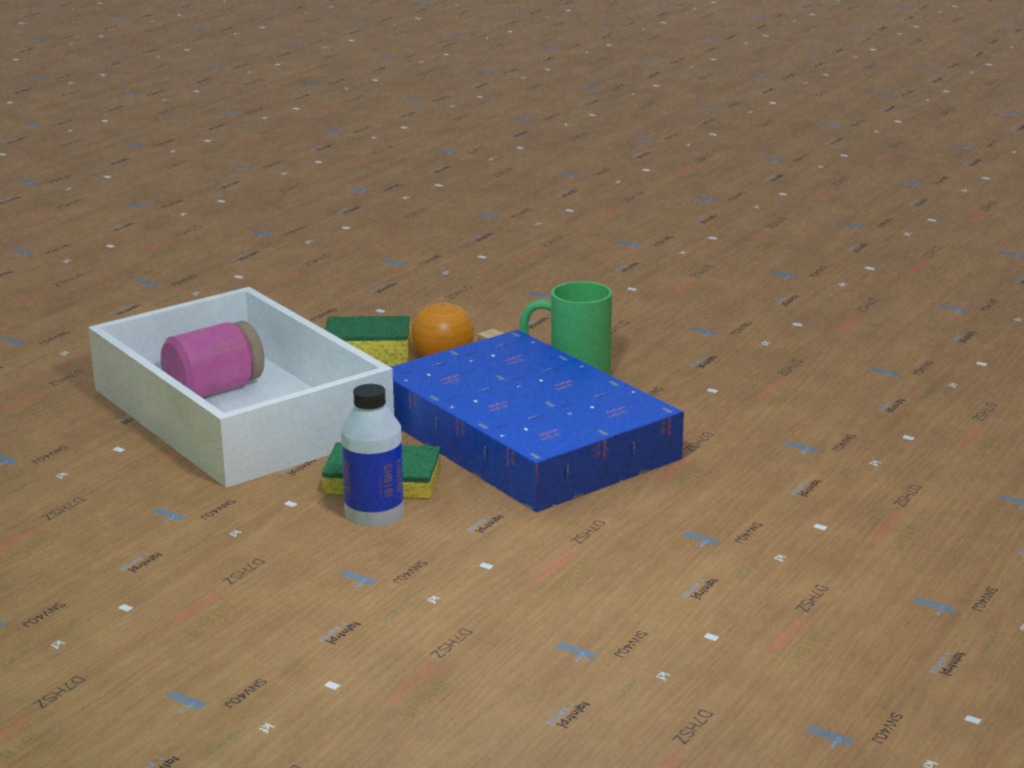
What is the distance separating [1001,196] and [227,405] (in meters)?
1.247

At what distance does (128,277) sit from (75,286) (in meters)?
0.069

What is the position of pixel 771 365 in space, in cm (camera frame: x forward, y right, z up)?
(202.3, 29.6, 2.1)

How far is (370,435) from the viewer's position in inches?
64.74

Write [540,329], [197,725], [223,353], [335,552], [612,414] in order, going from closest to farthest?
[197,725], [335,552], [612,414], [223,353], [540,329]

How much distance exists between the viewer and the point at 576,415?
69.92 inches

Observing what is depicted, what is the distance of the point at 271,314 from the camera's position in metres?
2.004

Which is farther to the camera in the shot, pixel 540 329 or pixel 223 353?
pixel 540 329

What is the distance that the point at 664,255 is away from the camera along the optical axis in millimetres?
2360

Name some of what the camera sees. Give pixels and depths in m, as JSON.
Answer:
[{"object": "bottle", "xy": [372, 460], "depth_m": 1.652}, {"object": "jar", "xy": [214, 357], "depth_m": 1.912}]

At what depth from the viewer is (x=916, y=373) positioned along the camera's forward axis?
78.71 inches

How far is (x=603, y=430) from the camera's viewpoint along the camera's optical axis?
1744 millimetres

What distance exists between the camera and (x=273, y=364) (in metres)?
2.028

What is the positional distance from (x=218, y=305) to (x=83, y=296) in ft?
0.969

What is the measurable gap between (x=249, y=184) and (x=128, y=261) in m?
0.352

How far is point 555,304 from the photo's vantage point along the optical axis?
1.941 m

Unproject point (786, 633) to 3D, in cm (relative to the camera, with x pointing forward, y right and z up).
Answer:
(150.3, 23.3, -21.1)

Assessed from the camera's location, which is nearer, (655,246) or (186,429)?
(186,429)
